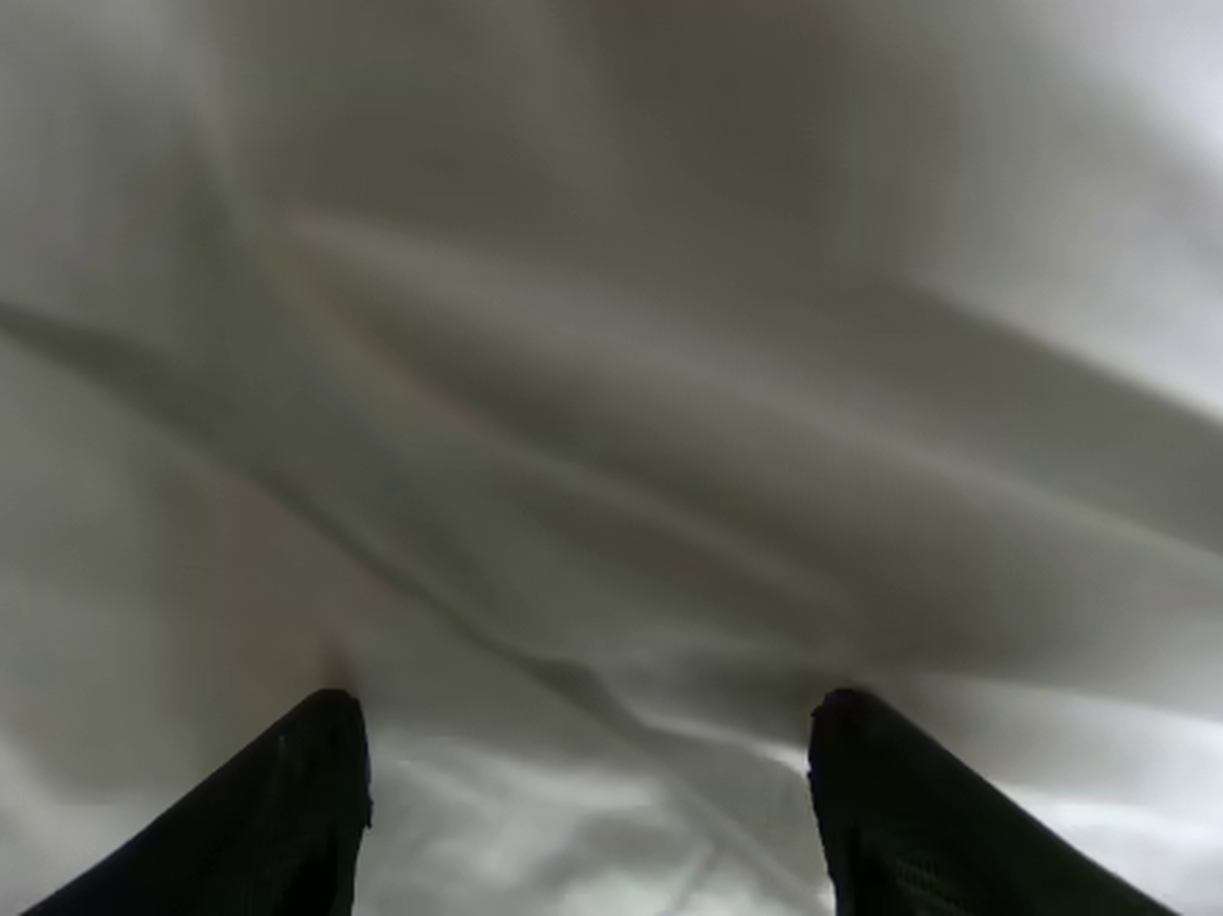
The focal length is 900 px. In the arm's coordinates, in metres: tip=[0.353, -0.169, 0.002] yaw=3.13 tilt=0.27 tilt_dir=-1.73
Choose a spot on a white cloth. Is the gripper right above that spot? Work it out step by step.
White cloth: at (626, 325)
Spot straight below the gripper: (582, 687)
Offset right in the image ≈ 0.005 m
Offset up in the image ≈ 0.043 m
Image right, in the arm's axes = (cos(yaw), sin(yaw)) = (cos(3.13), sin(3.13)) = (-1.000, 0.012)
Image up, in the arm's axes = (-sin(yaw), cos(yaw)) = (-0.012, -1.000)
Move = offset right * image right + offset up * image up = 0.005 * (-1.000, 0.012) + 0.043 * (-0.012, -1.000) = (-0.006, -0.043) m
Target = tip + move = (0.353, -0.169) + (-0.006, -0.043) = (0.347, -0.212) m
Distance to move = sqrt((-0.006)^2 + (-0.043)^2) = 0.043 m
Lined up (within 0.02 m)? 0.043 >= 0.02, so no
